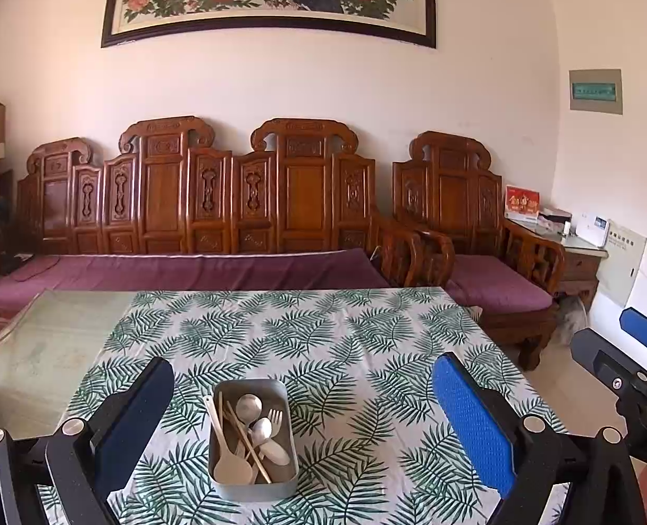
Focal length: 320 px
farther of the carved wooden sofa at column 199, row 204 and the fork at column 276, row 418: The carved wooden sofa.
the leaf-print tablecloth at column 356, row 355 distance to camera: 69 cm.
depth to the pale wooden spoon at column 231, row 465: 38 cm.
